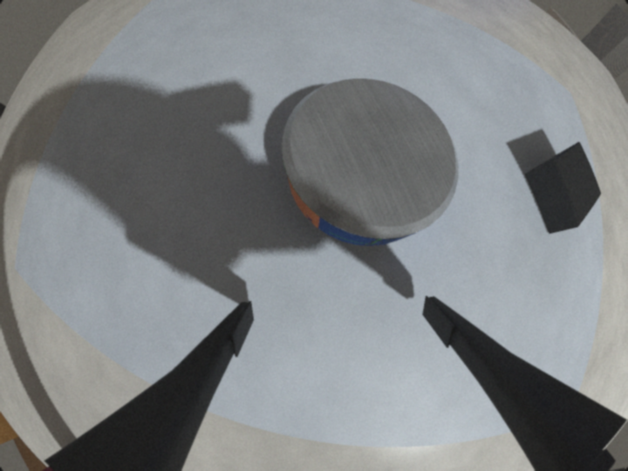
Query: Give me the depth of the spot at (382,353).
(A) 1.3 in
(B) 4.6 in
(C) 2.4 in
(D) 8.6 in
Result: (B) 4.6 in
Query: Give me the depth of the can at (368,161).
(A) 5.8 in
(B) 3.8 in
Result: (B) 3.8 in
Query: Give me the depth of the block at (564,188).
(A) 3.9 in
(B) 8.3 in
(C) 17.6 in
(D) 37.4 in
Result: (A) 3.9 in
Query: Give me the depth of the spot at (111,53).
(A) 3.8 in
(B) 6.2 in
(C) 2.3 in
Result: (B) 6.2 in
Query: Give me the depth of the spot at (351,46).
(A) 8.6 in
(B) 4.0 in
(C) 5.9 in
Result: (C) 5.9 in
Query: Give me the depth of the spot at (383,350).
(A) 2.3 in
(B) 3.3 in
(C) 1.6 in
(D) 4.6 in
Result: (D) 4.6 in
